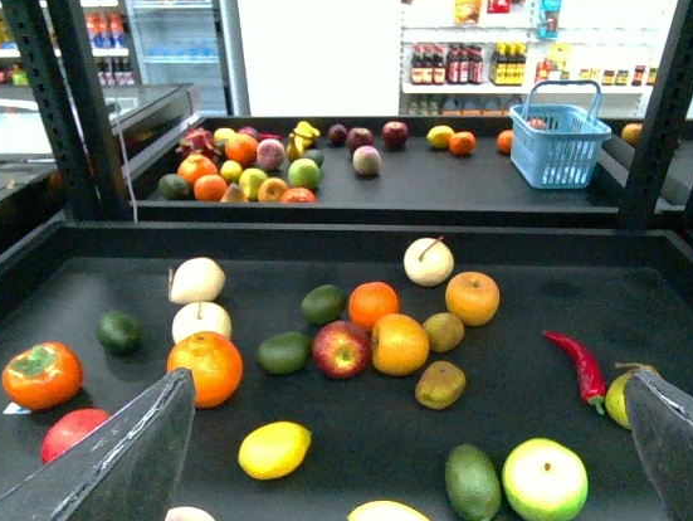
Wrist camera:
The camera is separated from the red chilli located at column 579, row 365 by 0.680 m.
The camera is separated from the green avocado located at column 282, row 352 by 0.690 m.
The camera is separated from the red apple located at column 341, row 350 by 0.669 m.
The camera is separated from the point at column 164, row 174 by 1.389 m.
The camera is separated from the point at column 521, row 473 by 0.494 m.
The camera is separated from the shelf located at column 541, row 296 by 0.863 m.
